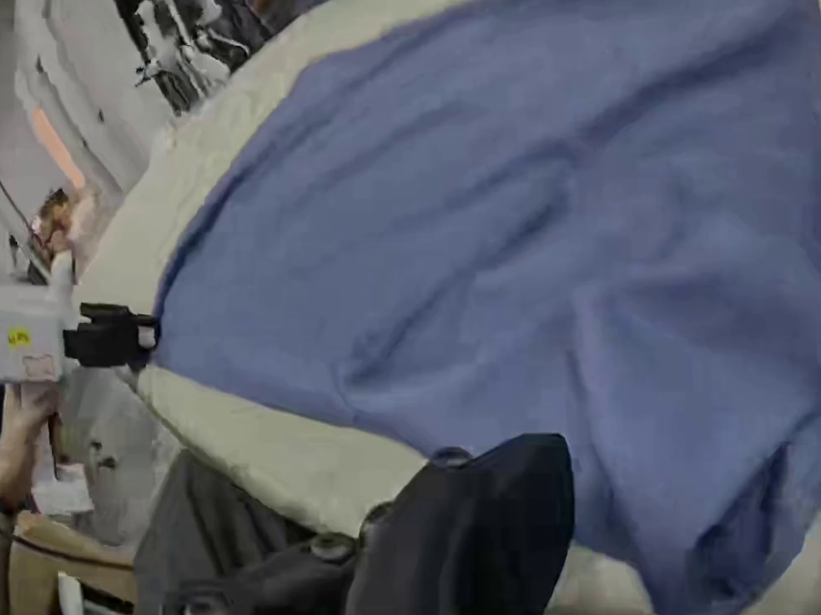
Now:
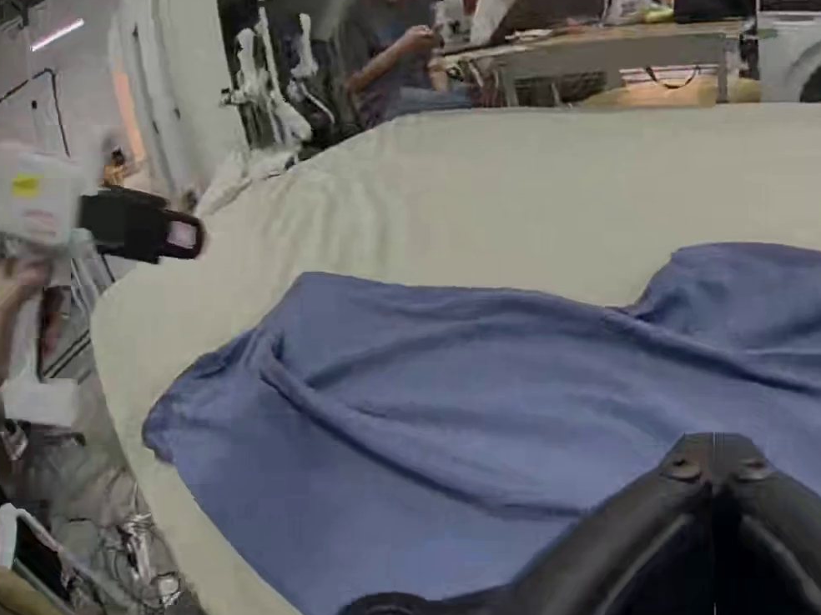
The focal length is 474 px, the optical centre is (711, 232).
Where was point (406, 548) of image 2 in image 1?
[306, 268]
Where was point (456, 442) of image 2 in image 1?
[348, 179]
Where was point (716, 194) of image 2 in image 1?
out of view
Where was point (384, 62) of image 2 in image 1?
out of view
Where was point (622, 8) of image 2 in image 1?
out of view
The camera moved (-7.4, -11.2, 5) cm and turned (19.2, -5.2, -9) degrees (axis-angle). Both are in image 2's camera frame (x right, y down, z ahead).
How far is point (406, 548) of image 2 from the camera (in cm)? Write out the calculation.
Match in image 1: (306, 268)
Lens distortion: too large to triangulate
Depth by eye ≈ 18.7 cm
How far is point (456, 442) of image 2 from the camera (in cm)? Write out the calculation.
Match in image 1: (348, 179)
Lens distortion: too large to triangulate
Depth by eye ≈ 25.3 cm
